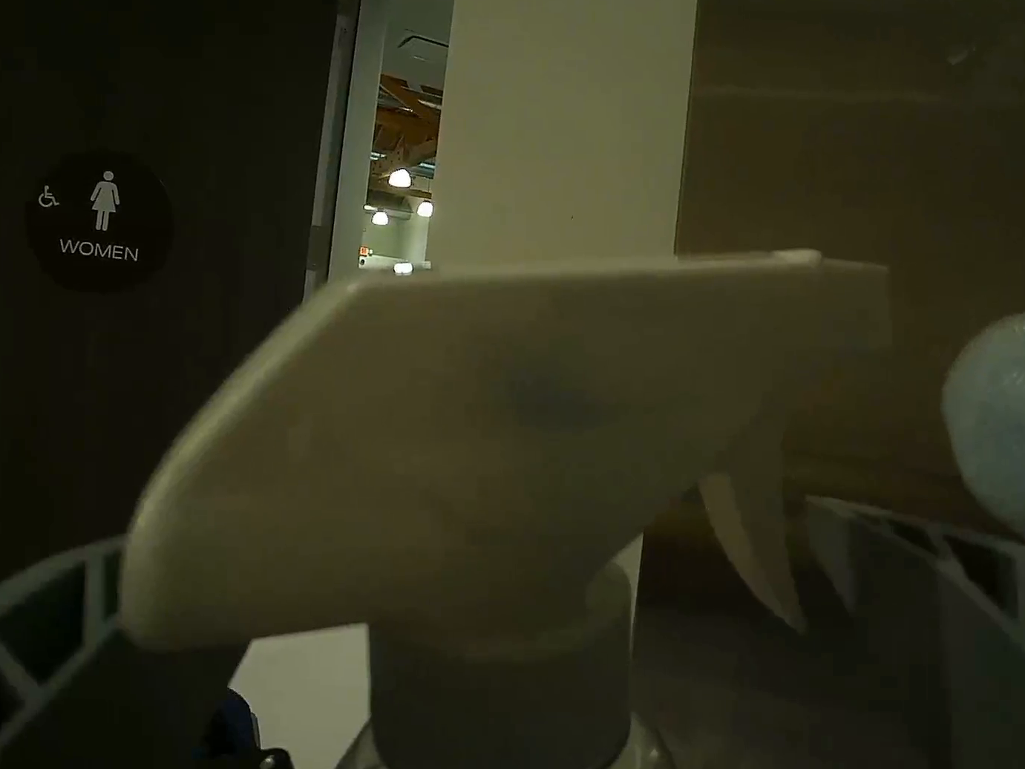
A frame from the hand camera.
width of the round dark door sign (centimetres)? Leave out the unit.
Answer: 29
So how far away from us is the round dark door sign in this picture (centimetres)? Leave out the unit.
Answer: 145
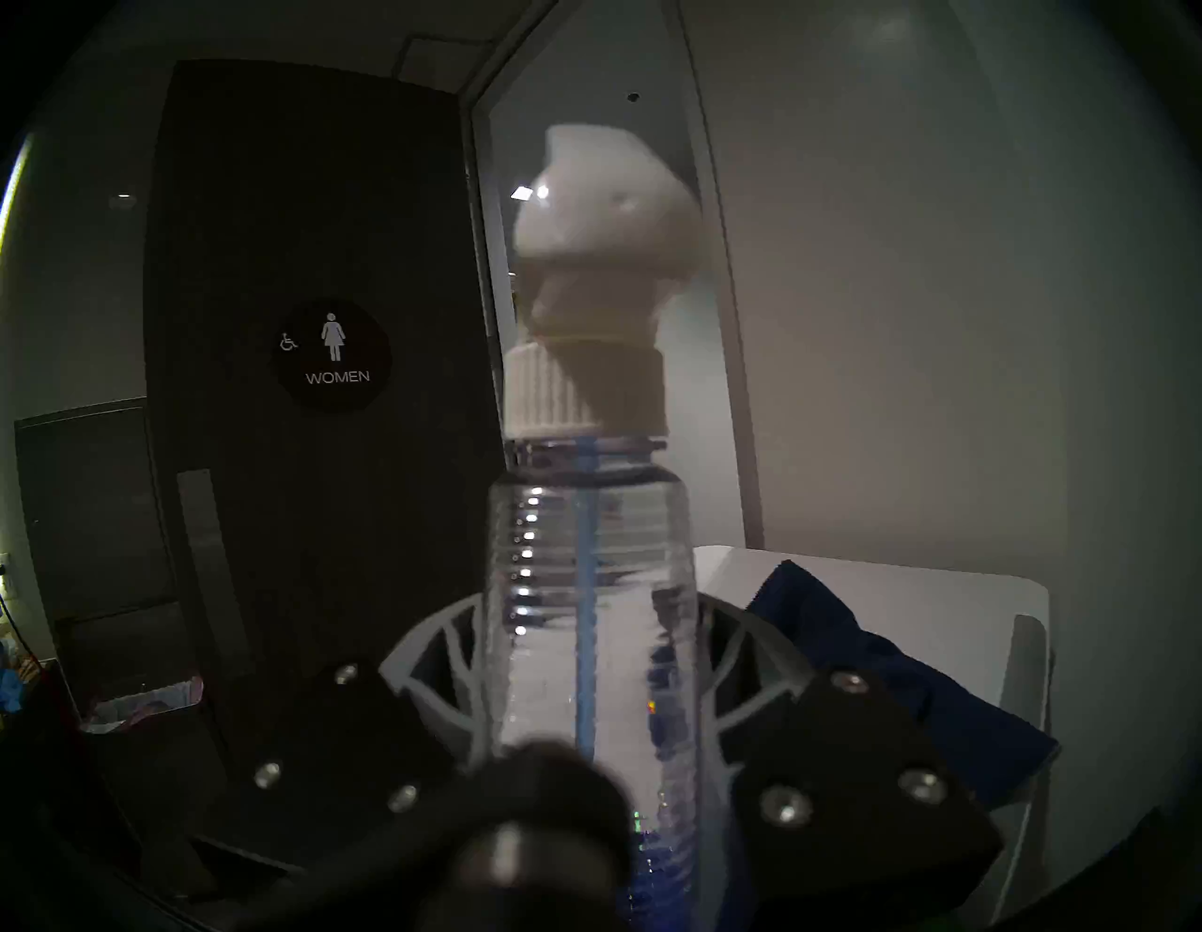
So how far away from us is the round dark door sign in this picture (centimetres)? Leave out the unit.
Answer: 112
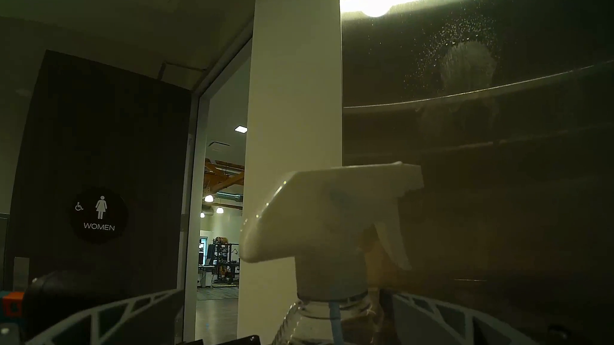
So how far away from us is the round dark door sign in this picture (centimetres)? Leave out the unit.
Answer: 149
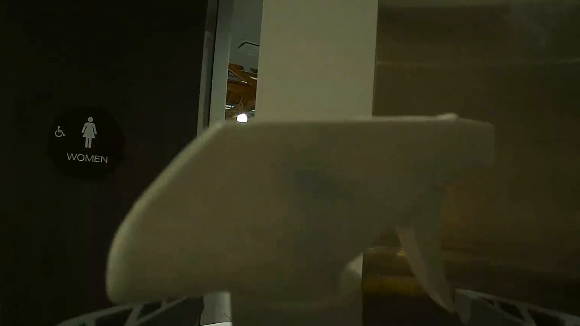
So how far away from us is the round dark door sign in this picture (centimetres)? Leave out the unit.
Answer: 144
